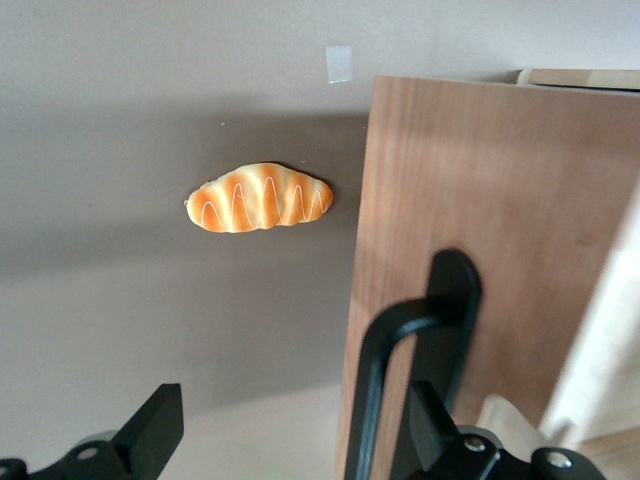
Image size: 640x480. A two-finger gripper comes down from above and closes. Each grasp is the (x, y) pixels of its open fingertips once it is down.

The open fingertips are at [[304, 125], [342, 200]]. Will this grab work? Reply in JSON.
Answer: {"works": false, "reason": "slips"}

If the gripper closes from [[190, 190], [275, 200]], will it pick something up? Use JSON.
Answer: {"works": false, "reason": "finger_hits_object"}

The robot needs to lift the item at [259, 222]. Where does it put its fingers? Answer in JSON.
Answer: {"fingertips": [[258, 151], [264, 232]]}

